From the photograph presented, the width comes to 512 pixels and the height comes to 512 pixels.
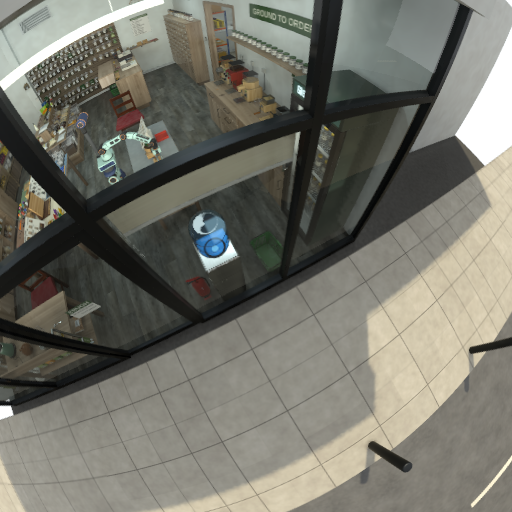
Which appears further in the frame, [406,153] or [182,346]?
[182,346]

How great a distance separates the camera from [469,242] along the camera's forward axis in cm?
310.2

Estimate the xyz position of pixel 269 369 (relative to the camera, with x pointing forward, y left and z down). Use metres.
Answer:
(2.540, -0.147, 1.232)

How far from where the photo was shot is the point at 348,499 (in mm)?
1869

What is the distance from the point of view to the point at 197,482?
6.451 feet

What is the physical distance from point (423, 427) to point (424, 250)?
2.46 meters

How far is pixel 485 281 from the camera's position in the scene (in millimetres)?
2814

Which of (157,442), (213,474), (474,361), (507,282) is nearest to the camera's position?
(213,474)

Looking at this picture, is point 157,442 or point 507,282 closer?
point 157,442

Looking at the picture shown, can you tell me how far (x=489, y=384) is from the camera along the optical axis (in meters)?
2.26

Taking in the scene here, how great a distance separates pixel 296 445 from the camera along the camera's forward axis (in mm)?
2162

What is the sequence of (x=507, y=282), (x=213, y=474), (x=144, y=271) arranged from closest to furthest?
(x=144, y=271) → (x=213, y=474) → (x=507, y=282)

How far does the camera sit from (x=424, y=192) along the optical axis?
3.50 metres

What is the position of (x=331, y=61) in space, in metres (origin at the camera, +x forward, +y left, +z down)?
(0.706, -0.279, -0.719)

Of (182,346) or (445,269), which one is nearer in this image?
(182,346)

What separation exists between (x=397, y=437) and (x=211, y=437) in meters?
2.16

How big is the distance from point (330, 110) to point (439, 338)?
311.7 centimetres

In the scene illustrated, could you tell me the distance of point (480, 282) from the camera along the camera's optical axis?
2.81 m

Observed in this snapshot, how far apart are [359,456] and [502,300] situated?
3.31 m

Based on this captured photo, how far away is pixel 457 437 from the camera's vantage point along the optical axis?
2.02m

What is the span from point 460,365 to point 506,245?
2681 mm

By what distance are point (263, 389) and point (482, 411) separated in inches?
133.37

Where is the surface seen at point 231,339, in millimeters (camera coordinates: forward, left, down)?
(2688, 273, 930)
